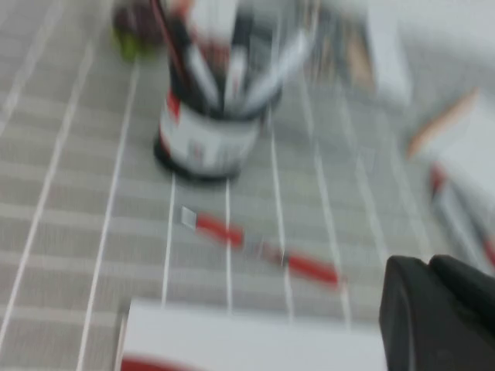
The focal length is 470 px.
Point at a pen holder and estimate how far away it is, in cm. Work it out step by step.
Pixel: (205, 143)
Edge pixels: (160, 119), (255, 140)
Size in pixels = sqrt((255 - 160)**2 + (140 - 119)**2) = 97 px
Real size ~ 8.1 cm
Depth = focal length * real size / size in pixels = 470 * 8.1 / 97 = 39.2 cm
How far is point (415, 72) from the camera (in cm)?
67.2
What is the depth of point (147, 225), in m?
0.369
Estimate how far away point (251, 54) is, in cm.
39.5
